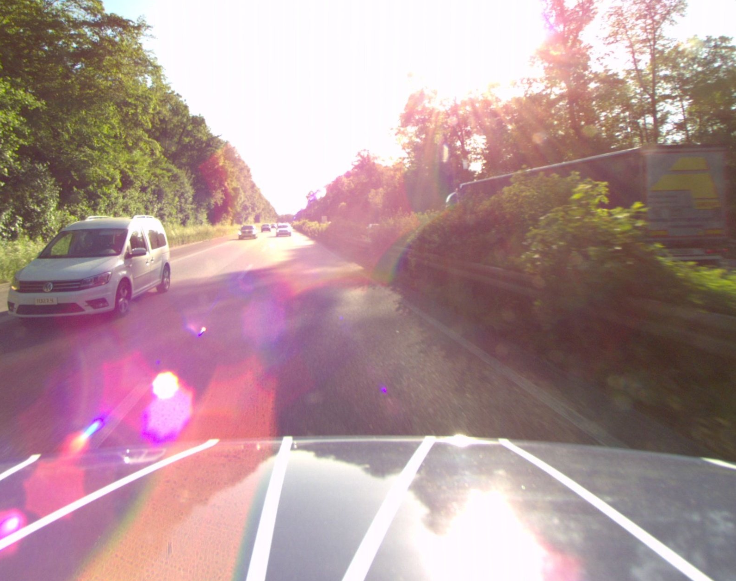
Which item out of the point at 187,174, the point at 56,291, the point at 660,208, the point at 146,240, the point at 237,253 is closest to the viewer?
the point at 56,291

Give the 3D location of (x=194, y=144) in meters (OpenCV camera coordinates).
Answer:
(-23.81, -19.58, 51.89)

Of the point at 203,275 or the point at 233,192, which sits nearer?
the point at 203,275

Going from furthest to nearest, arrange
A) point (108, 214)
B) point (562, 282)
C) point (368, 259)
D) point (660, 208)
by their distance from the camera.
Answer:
point (108, 214) > point (368, 259) > point (660, 208) > point (562, 282)

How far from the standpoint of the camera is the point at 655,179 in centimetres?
1406

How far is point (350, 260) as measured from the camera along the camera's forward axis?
1788 cm

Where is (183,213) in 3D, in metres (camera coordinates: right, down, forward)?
(-21.64, -8.69, 45.10)

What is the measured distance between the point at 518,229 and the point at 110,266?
752 cm

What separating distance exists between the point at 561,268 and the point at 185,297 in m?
7.60

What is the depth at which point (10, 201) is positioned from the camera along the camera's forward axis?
47.9 ft

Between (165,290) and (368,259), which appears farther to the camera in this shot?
(368,259)

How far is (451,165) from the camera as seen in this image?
5985 cm

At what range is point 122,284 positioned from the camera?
6.65m

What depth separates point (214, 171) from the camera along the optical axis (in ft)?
179

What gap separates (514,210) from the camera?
9468 millimetres

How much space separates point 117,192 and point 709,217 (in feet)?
98.0

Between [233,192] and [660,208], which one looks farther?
[233,192]

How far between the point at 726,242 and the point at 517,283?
10157 mm

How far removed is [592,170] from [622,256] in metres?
13.6

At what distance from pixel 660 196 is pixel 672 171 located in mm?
774

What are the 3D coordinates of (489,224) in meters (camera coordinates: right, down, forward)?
(2.28, -1.34, 8.83)

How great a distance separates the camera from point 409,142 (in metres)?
70.9

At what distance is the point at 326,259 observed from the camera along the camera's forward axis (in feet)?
59.2
